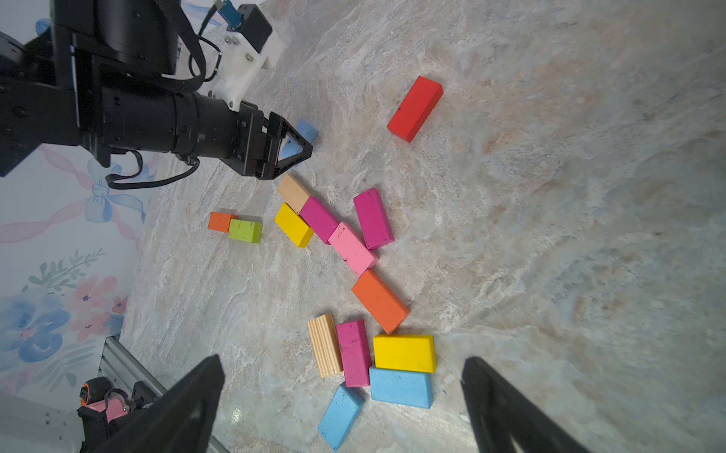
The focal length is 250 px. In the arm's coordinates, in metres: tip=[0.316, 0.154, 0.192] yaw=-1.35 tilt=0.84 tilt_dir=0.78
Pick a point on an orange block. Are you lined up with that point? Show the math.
Orange block: at (384, 305)
Spot straight below the gripper: (443, 320)
Gap right in the image ≈ -0.055 m
Gap up in the image ≈ 0.012 m
Image right, in the arm's axes = (cos(yaw), sin(yaw)) = (cos(-1.35), sin(-1.35)) = (0.219, -0.976)
Image up, in the arm's axes = (-sin(yaw), cos(yaw)) = (0.976, 0.219)
Move = gap right × image right + gap up × image up = -0.055 × (0.219, -0.976) + 0.012 × (0.976, 0.219) = (0.000, 0.056) m
Goal = tip + move = (0.316, 0.154) + (0.000, 0.056) = (0.316, 0.210) m
Length of the move = √(0.000² + 0.056²) = 0.056 m
Lined up (within 0.02 m)? 0.056 ≥ 0.02, so no
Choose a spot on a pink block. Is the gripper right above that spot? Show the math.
Pink block: at (356, 255)
Spot straight below the gripper: (443, 320)
Gap right in the image ≈ -0.086 m
Gap up in the image ≈ 0.062 m
Image right, in the arm's axes = (cos(yaw), sin(yaw)) = (cos(-1.35), sin(-1.35)) = (0.219, -0.976)
Image up, in the arm's axes = (-sin(yaw), cos(yaw)) = (0.976, 0.219)
Move = gap right × image right + gap up × image up = -0.086 × (0.219, -0.976) + 0.062 × (0.976, 0.219) = (0.042, 0.098) m
Goal = tip + move = (0.316, 0.154) + (0.042, 0.098) = (0.358, 0.252) m
Length of the move = √(0.042² + 0.098²) = 0.107 m
Lined up (within 0.02 m)? 0.107 ≥ 0.02, so no
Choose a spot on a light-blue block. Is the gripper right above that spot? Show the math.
Light-blue block: at (346, 403)
Spot straight below the gripper: (443, 320)
Gap right in the image ≈ -0.102 m
Gap up in the image ≈ -0.084 m
Image right, in the arm's axes = (cos(yaw), sin(yaw)) = (cos(-1.35), sin(-1.35)) = (0.219, -0.976)
Image up, in the arm's axes = (-sin(yaw), cos(yaw)) = (0.976, 0.219)
Move = gap right × image right + gap up × image up = -0.102 × (0.219, -0.976) + (-0.084) × (0.976, 0.219) = (-0.104, 0.081) m
Goal = tip + move = (0.316, 0.154) + (-0.104, 0.081) = (0.212, 0.235) m
Length of the move = √((-0.104)² + 0.081²) = 0.132 m
Lined up (within 0.02 m)? 0.132 ≥ 0.02, so no
